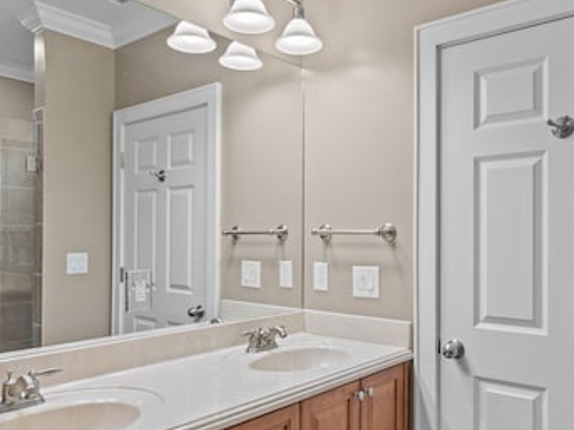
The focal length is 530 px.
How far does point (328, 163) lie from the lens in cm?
229

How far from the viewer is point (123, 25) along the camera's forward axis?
5.88ft

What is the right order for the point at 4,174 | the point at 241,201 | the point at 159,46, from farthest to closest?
the point at 241,201 > the point at 159,46 > the point at 4,174

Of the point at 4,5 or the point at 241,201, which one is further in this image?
the point at 241,201

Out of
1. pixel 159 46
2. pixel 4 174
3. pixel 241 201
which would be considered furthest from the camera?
pixel 241 201

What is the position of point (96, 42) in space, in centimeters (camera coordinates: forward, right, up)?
(175, -60, 55)

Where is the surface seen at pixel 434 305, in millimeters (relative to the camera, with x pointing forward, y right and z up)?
(1915, 544, -333)

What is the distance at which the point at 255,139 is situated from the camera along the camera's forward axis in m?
2.28

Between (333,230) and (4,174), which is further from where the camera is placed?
(333,230)

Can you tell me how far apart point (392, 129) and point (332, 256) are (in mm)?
589

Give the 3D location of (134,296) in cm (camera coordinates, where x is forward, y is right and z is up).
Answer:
(181, -51, -28)

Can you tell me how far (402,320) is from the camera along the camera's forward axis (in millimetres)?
2023

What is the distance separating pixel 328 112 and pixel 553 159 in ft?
3.17

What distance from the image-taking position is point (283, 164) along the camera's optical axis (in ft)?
7.68

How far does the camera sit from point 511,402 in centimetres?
172

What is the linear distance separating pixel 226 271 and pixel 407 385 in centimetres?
82

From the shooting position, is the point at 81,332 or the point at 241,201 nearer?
the point at 81,332

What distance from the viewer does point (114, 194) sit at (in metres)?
1.78

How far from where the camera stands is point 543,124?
167cm

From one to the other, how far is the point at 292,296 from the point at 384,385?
24.5 inches

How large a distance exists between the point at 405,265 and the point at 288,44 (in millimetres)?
1004

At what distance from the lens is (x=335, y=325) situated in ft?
7.32

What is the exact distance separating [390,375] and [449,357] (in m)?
0.22
